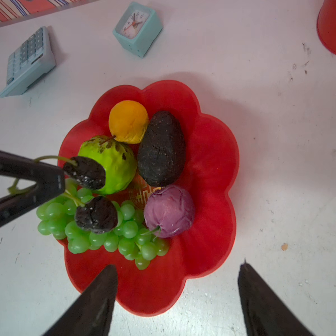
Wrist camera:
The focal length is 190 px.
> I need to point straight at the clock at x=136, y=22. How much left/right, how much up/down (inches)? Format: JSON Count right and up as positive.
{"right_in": -2.5, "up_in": 5.7}
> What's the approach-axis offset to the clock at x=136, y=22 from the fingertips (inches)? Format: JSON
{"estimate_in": 11.8}
